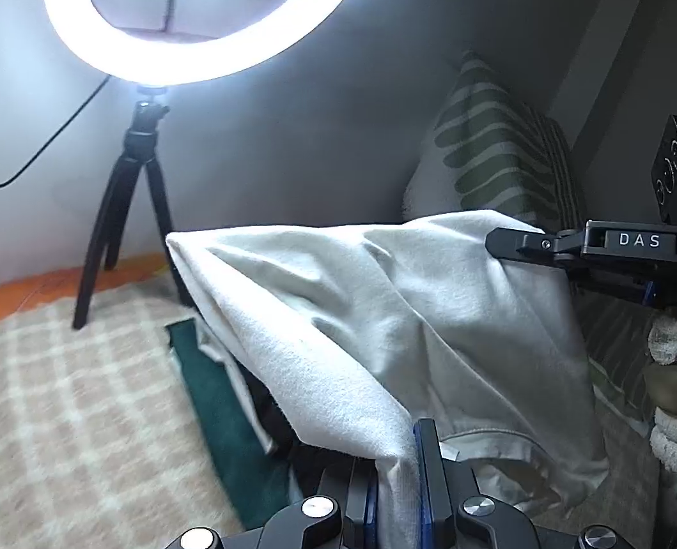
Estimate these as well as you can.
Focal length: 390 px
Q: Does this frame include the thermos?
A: No
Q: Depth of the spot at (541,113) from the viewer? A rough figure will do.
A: 834 mm from the camera.
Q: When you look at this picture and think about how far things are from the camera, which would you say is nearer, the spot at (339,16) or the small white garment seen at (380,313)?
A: The closer one is the small white garment seen at (380,313).
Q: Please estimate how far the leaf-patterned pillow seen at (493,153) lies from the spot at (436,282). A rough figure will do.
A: 525 mm or so.
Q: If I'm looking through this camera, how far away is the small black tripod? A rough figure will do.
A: Around 289 mm.
